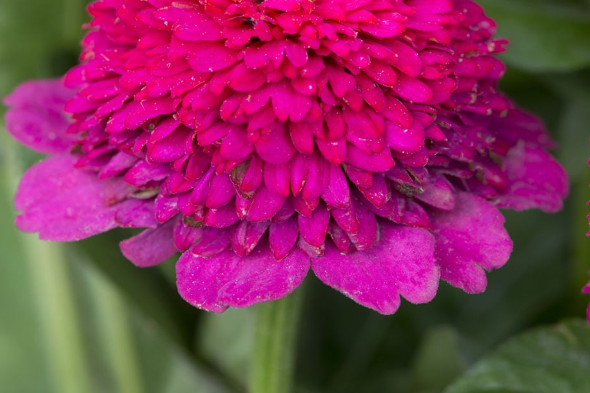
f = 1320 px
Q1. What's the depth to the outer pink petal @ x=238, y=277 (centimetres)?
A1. ~14.8 centimetres.

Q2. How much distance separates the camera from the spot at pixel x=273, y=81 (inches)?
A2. ~5.8 inches.

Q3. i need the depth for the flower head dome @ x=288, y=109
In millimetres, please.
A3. ~145 millimetres.

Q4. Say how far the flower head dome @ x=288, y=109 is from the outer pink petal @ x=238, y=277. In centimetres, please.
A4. ~2.0 centimetres.

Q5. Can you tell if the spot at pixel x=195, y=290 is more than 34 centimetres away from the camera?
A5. No.

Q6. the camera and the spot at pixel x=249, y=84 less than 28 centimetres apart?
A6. Yes.

